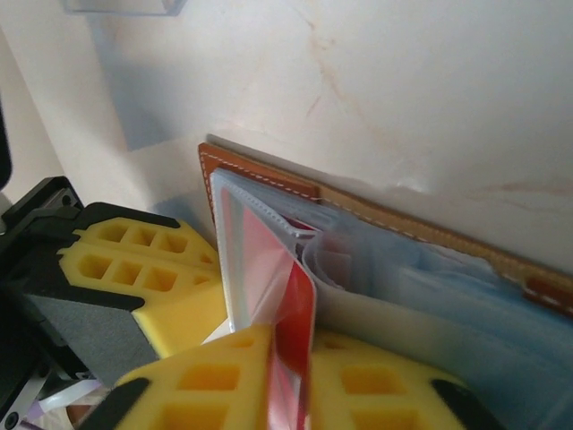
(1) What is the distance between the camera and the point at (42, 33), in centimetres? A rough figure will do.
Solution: It's about 27 centimetres away.
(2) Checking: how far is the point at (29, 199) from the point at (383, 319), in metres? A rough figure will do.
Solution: Estimated: 0.16 metres.
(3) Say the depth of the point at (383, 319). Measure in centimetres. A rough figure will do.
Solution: The camera is 7 centimetres from the point at (383, 319).
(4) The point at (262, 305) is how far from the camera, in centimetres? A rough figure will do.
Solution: Its depth is about 11 centimetres.
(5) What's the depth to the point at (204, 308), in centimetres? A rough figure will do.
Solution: Estimated at 13 centimetres.
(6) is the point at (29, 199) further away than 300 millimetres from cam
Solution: Nope.
